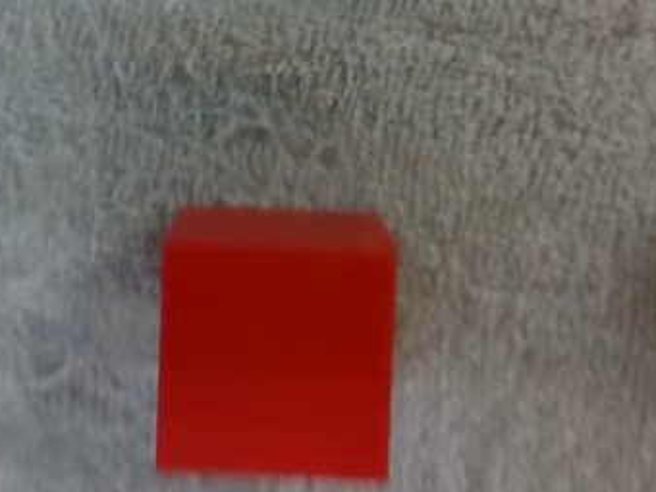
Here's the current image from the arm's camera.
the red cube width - 4 centimetres
